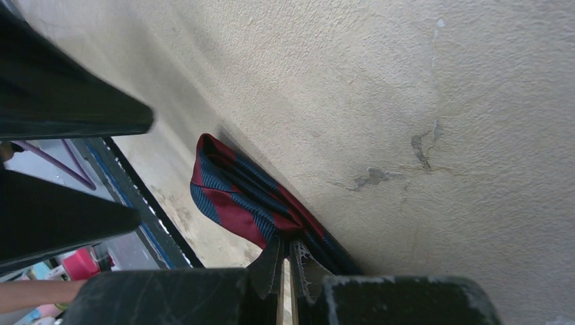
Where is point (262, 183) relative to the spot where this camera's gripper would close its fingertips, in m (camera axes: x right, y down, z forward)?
(-0.013, -0.028, 0.002)

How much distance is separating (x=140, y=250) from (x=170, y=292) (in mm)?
462

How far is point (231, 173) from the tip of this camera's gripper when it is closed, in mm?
45

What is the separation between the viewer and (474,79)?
0.073 meters

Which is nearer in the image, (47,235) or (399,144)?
(399,144)

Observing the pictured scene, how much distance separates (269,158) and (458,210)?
84 millimetres

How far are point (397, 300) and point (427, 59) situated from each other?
68 millimetres

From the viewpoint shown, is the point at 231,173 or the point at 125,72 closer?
the point at 231,173

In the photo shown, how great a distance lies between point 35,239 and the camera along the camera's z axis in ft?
0.482

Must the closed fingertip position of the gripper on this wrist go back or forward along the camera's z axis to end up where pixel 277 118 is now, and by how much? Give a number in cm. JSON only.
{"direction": "back", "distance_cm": 1.8}

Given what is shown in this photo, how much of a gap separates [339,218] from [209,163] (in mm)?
70

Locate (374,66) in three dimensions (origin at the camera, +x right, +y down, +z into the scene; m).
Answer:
(0.025, -0.030, 0.089)

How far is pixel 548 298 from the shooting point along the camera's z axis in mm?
83

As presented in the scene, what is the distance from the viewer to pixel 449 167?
87mm

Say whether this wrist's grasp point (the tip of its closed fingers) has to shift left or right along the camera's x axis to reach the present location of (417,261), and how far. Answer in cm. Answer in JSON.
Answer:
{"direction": "right", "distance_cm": 4.9}

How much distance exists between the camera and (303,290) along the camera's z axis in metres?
0.080

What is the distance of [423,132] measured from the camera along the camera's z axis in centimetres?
8.7

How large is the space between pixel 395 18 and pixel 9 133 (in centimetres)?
12.6

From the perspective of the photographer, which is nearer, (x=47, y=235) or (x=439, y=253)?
(x=439, y=253)

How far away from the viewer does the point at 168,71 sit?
17.6 centimetres

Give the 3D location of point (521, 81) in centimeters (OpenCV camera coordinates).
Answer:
(5.3, -2.0, 6.7)

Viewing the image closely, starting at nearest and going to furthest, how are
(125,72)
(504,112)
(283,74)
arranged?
(504,112) → (283,74) → (125,72)

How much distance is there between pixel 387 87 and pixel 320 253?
81mm

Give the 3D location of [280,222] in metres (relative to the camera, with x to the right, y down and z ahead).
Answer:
(-0.006, 0.027, 0.140)

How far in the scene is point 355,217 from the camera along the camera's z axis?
0.399 ft

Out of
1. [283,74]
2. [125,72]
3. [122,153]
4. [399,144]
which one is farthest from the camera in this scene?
[122,153]

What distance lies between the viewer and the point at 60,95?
0.355ft
